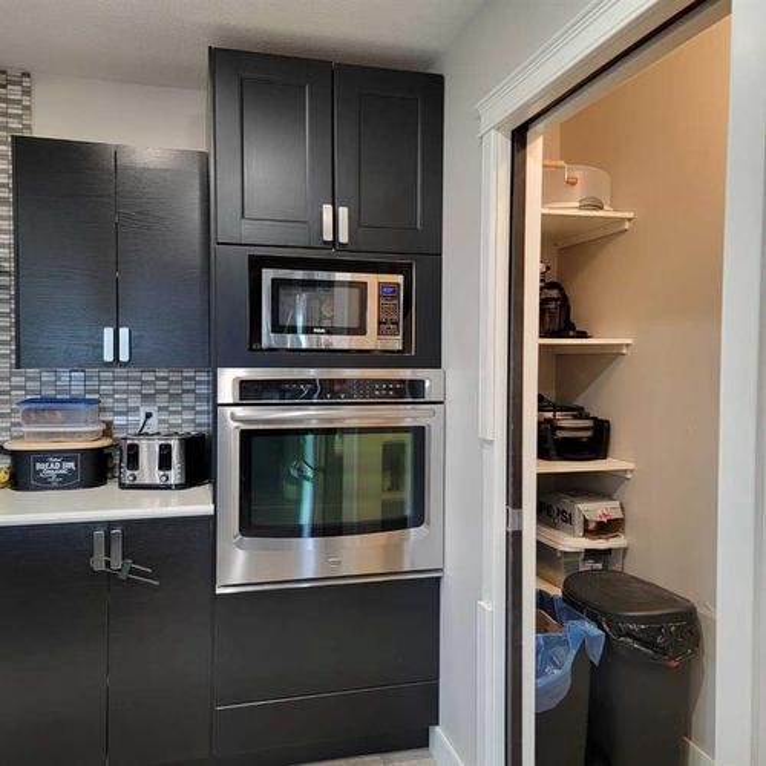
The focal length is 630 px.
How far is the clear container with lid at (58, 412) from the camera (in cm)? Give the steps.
Edges: (18, 411), (100, 411)
Actual span ~ 30.7 cm
Span in pixels = 100 - 18 = 82 px
Distance = focal length * actual span / span in pixels = 630 * 30.7 / 82 = 235.9 cm
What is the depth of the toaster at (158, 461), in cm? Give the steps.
Edges: (118, 462), (209, 460)
Actual span ~ 32.0 cm
Span in pixels = sqrt((209 - 118)**2 + (462 - 460)**2) = 91 px
Distance = focal length * actual span / span in pixels = 630 * 32.0 / 91 = 221.5 cm
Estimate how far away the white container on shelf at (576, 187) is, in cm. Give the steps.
Edges: (543, 198), (611, 198)
Actual span ~ 24.8 cm
Span in pixels = 611 - 543 = 68 px
Distance = focal length * actual span / span in pixels = 630 * 24.8 / 68 = 229.8 cm
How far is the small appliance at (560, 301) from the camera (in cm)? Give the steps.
Edges: (549, 264), (549, 337)
Actual span ~ 29.5 cm
Span in pixels = 337 - 264 = 73 px
Distance = focal length * actual span / span in pixels = 630 * 29.5 / 73 = 254.6 cm
